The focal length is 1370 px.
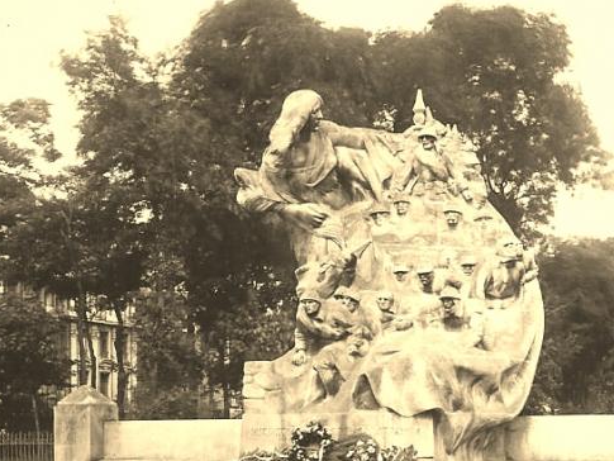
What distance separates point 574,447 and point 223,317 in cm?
1487

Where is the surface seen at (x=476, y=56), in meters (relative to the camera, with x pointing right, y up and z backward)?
(4.85, 4.98, -39.32)

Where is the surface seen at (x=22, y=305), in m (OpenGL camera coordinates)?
(-7.46, -1.97, -35.51)

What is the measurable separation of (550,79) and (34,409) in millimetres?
17294

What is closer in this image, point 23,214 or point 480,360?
point 480,360

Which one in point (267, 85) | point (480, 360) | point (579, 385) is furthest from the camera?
point (579, 385)

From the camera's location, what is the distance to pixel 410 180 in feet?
72.5

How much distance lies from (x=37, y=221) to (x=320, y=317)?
18.0 meters

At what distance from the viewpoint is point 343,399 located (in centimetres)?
2006

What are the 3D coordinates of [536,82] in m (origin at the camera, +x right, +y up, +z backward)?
(6.56, 4.22, -39.44)

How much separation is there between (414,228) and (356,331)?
6.92 ft

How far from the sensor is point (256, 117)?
35876 millimetres

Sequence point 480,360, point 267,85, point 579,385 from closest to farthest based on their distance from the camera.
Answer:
point 480,360 → point 267,85 → point 579,385

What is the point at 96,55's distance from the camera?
37.4 metres

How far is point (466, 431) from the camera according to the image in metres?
19.9

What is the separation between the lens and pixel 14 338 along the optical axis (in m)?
35.0

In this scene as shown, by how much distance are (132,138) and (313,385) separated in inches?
662

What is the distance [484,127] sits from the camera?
1527 inches

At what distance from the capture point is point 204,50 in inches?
1454

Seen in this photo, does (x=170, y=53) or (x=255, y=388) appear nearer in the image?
(x=255, y=388)

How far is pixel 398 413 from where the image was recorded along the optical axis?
19.4 metres

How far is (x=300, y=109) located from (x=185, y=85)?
16.0 metres

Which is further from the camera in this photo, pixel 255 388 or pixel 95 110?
pixel 95 110
